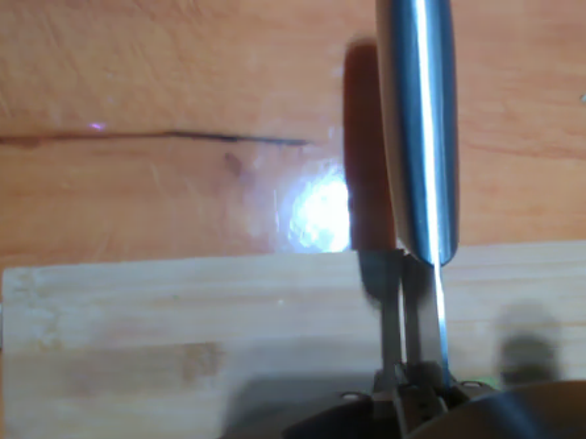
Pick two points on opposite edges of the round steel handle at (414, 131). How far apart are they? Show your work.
Physical size ≈ 2.0 cm
Edge pixels: (385, 133), (456, 130)
Size in pixels = √((456 − 385)² + (133 − 130)²) = 71 px
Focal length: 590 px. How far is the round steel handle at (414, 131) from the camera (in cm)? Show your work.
Distance from the camera = focal length × physical size / size in pixels = 590 × 2.0 / 71 = 16.6 cm
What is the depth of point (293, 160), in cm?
28.0
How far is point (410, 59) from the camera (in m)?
0.165
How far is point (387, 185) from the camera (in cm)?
28.0
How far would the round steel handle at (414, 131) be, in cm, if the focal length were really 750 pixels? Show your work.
Distance from the camera = focal length × physical size / size in pixels = 750 × 2.0 / 71 = 21.1 cm
